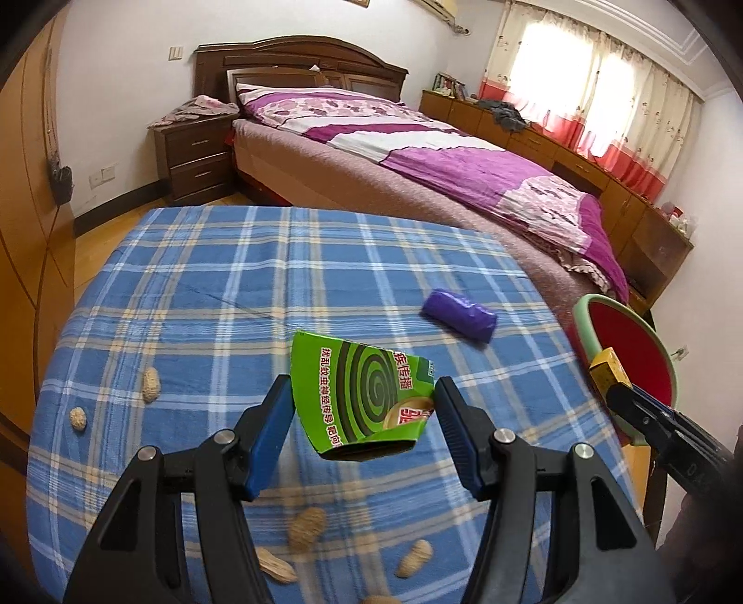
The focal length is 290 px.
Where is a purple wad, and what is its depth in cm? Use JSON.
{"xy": [459, 316], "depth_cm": 26.1}
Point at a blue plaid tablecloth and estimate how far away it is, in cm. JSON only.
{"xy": [231, 288], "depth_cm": 25.0}
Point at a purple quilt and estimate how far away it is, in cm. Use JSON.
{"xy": [418, 154], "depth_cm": 91.8}
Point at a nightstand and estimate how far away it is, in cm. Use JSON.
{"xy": [195, 157], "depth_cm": 117.6}
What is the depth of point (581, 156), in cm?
194.3
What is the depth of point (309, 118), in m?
1.234
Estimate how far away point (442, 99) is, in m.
2.586
